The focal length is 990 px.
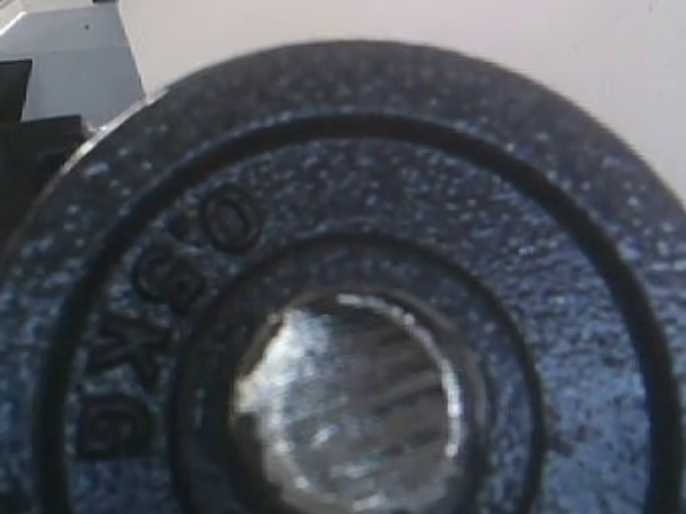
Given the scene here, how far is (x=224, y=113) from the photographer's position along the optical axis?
0.090 metres

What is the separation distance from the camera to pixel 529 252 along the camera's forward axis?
0.298 feet

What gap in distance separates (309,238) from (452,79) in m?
0.020

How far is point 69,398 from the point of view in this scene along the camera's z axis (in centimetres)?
8.9

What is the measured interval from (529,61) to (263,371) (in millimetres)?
284

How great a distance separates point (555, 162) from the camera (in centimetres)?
9.1

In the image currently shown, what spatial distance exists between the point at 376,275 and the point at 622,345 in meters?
0.023

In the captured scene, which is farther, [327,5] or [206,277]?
[327,5]

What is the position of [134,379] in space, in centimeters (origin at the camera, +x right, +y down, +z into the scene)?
(-1.8, 1.1, 8.9)

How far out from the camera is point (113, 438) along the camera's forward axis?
88 millimetres

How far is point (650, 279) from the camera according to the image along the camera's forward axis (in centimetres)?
9.1

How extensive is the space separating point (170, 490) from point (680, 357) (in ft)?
0.152

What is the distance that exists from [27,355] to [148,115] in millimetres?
24

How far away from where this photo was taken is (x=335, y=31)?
487 mm

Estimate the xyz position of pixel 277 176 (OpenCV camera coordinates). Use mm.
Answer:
(-6, -7, 90)

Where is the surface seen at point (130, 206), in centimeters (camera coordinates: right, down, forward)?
(-1.9, -0.5, 9.0)

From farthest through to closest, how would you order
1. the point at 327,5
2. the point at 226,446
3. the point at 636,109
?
the point at 327,5 → the point at 636,109 → the point at 226,446

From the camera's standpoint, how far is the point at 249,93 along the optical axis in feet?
0.296

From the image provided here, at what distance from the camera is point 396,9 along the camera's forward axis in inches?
17.18

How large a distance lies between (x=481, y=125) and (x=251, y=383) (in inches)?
1.22

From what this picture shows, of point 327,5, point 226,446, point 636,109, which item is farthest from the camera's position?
point 327,5

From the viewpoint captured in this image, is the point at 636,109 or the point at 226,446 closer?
the point at 226,446

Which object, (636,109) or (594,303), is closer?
(594,303)
